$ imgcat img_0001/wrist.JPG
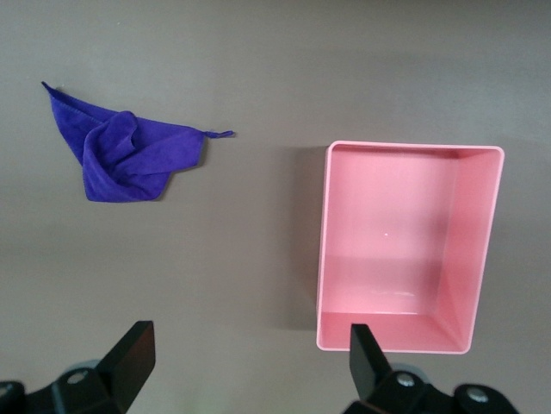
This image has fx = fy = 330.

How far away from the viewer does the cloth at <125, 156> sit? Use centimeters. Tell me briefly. The depth of the cloth at <125, 156> is 54.0 cm.
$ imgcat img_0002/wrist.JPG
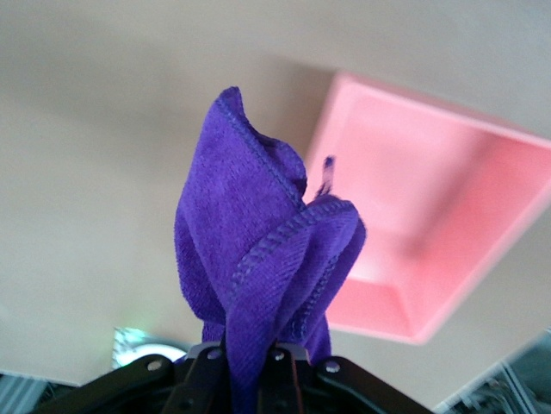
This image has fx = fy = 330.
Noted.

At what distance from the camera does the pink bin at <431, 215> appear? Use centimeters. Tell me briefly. The depth of the pink bin at <431, 215> is 48.3 cm.
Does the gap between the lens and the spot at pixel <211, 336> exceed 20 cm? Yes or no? No
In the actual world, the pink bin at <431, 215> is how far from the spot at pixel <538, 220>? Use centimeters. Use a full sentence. The real-world distance between the pink bin at <431, 215> and the spot at pixel <538, 220> is approximately 16.1 cm.
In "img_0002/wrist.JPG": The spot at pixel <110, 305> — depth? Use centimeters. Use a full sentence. Looking through the camera, the spot at pixel <110, 305> is about 61.6 cm away.
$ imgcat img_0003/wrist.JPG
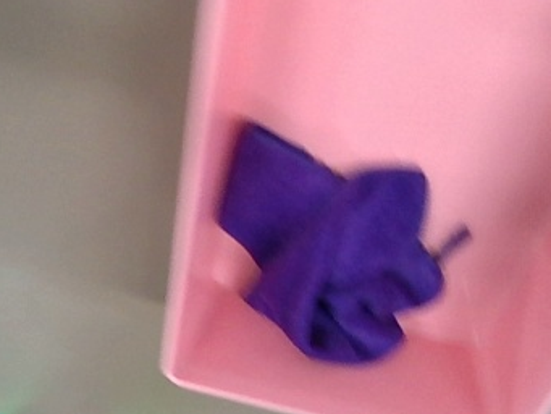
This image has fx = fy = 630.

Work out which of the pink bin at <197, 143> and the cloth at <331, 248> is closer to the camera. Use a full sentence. Of the pink bin at <197, 143> and the cloth at <331, 248>, nearest the camera position is the pink bin.
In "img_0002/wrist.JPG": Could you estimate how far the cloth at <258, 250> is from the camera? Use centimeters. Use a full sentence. The camera sees the cloth at <258, 250> at a depth of 11.6 cm.
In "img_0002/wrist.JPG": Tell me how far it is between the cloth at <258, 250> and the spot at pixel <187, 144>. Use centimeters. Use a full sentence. The real-world distance between the cloth at <258, 250> and the spot at pixel <187, 144> is approximately 34.4 cm.
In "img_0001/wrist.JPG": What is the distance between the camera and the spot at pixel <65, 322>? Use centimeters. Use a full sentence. Looking through the camera, the spot at pixel <65, 322> is about 62.7 cm away.
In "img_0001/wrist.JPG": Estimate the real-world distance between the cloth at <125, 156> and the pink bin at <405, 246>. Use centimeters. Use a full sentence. The straight-line distance between the cloth at <125, 156> and the pink bin at <405, 246> is 49.7 cm.
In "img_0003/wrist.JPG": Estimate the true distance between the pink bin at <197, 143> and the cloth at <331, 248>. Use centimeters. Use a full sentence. Taking depth into account, the pink bin at <197, 143> and the cloth at <331, 248> are 14.5 cm apart.
